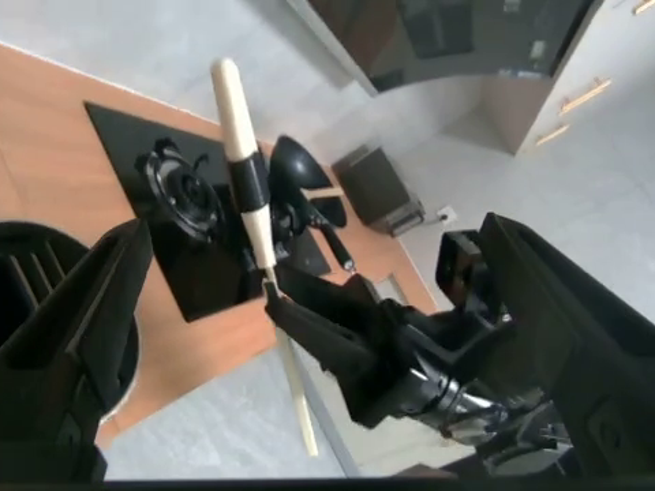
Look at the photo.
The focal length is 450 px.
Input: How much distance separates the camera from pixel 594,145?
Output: About 2.23 m.
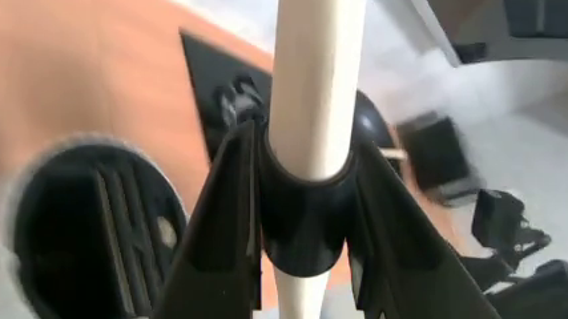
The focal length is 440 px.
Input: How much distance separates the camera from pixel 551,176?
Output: About 2.18 m.
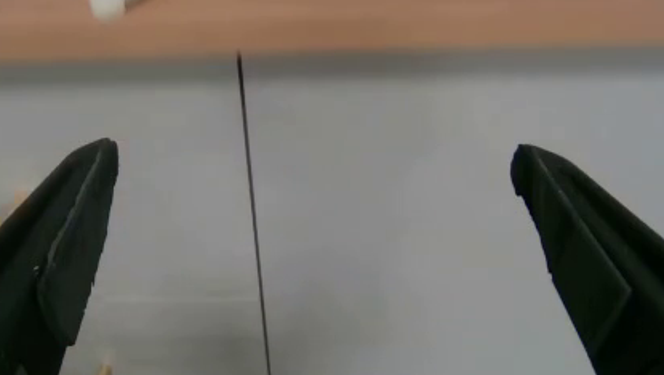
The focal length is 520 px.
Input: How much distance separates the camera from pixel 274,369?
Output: About 0.63 m.
